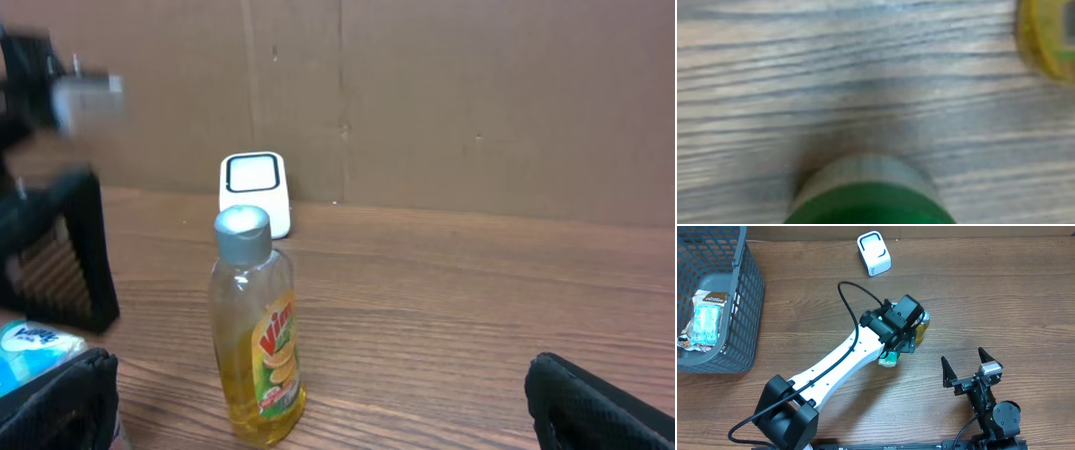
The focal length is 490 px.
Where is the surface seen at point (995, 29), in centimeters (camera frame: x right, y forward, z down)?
(5.2, 21.2, -3.5)

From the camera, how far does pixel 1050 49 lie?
0.593 feet

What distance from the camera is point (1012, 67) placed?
21.3 centimetres

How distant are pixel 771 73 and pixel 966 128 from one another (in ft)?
0.285

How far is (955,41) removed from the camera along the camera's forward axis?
21.2 centimetres

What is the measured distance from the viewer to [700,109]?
0.212m

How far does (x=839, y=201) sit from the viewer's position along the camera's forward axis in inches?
5.94

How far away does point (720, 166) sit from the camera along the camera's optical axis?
8.41 inches

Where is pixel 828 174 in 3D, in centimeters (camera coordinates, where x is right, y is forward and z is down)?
(-1.8, 19.2, 2.5)

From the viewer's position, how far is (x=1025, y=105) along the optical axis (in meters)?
0.215

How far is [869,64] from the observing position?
0.212 meters

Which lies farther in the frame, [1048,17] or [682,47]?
[682,47]

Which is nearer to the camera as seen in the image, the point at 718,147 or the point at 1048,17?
the point at 1048,17

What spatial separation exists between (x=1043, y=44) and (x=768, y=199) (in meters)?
0.131

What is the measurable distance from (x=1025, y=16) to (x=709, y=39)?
13.1cm

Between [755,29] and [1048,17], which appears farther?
[755,29]

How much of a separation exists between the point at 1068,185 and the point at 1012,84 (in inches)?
2.11

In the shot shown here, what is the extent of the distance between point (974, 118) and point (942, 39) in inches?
1.45

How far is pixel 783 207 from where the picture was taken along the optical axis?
0.215 meters

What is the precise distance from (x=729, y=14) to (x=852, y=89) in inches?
2.31

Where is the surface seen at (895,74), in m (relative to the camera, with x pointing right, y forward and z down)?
(0.009, 0.212, -0.015)
